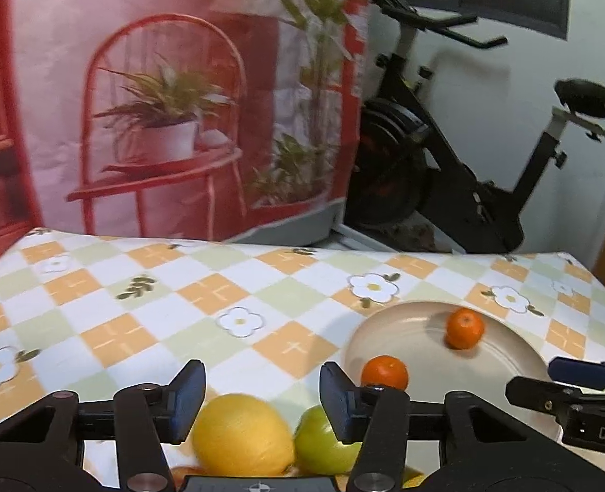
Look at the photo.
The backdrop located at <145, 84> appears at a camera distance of 27.5 inches.
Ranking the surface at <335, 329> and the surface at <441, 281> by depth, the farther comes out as the surface at <441, 281>.
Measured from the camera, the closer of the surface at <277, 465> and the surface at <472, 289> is the surface at <277, 465>.
